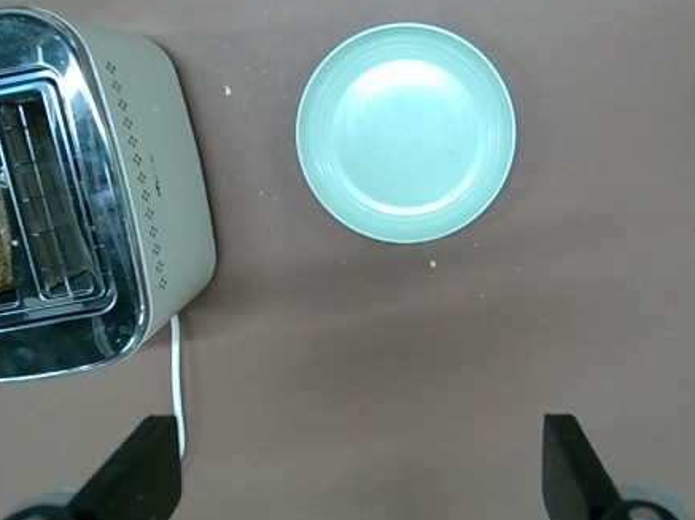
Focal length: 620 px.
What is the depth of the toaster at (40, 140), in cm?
41.1
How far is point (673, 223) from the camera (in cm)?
59.5
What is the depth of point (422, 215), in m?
0.58
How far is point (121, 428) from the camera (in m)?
0.62
